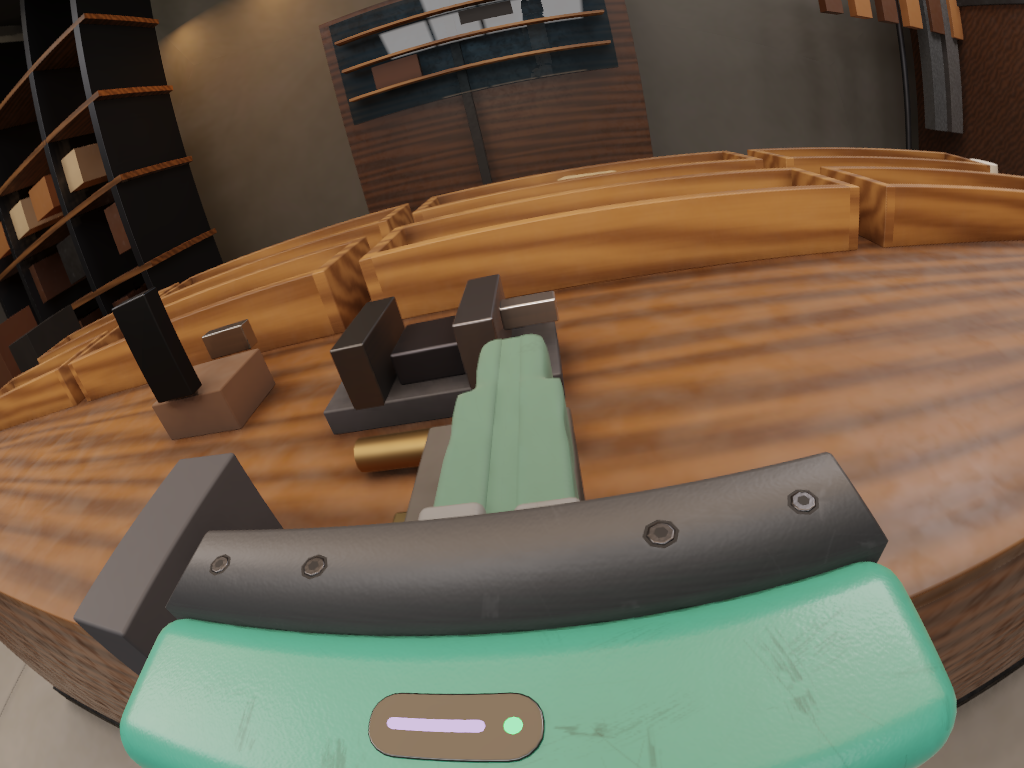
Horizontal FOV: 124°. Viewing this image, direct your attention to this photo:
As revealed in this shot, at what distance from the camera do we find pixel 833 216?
1.598ft

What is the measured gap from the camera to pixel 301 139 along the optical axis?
102.89 inches

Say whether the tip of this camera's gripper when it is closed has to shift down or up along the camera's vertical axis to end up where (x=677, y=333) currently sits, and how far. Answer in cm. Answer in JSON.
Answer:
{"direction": "up", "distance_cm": 4.0}

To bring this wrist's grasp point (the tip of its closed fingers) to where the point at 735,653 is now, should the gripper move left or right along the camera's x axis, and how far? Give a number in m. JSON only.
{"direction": "right", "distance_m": 0.021}

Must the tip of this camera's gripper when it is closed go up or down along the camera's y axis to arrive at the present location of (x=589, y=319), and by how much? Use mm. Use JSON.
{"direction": "up", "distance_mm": 59}

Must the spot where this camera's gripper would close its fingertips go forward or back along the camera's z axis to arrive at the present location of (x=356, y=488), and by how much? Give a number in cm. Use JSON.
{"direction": "forward", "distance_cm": 16.7}

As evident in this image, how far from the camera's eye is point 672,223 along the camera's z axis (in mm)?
512

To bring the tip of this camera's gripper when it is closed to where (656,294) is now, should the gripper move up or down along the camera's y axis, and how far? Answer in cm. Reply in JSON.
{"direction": "up", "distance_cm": 9.2}

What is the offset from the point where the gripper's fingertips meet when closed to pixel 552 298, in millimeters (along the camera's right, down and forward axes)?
(29, -60, 208)

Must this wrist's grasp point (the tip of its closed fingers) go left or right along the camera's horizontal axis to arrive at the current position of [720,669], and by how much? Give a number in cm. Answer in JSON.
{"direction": "right", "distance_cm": 1.9}

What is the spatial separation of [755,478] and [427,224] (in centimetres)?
68.8

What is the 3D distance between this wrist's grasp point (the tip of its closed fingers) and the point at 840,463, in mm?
222

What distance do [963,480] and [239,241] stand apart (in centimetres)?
377.8

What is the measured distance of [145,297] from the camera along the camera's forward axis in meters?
0.34

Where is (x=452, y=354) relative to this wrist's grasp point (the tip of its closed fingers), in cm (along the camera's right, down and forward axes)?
(-4.8, -1.6, 21.2)

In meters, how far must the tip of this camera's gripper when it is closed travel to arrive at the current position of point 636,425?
0.19

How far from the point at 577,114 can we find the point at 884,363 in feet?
7.60

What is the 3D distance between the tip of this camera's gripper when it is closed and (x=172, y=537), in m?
0.18

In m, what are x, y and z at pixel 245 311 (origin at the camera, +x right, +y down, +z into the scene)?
(-0.375, -0.102, 0.585)

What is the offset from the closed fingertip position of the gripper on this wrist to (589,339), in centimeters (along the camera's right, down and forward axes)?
(7.1, -3.5, 28.4)
